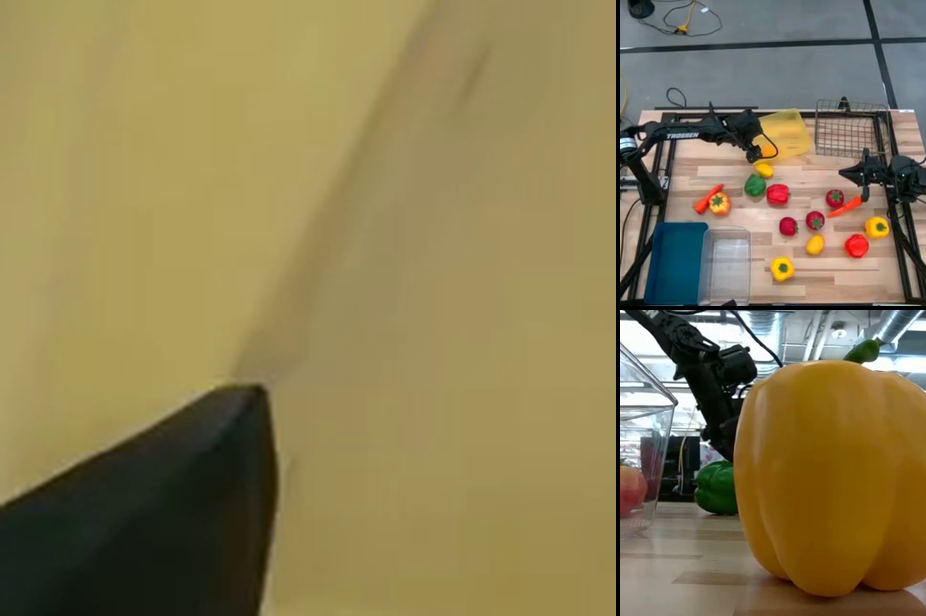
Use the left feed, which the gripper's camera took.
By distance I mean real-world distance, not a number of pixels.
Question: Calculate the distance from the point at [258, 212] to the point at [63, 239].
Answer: About 3.3 cm apart.

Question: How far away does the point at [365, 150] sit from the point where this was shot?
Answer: Close to 20.5 cm.

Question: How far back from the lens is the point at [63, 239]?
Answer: That's 21.7 cm.

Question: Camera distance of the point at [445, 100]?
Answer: It's roughly 20.3 cm from the lens.

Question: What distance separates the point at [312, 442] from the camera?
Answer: Looks like 20.2 cm.

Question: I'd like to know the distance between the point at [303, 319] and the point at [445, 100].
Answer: Around 4.2 cm, point to point.

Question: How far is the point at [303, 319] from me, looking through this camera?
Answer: 20.5 cm from the camera.

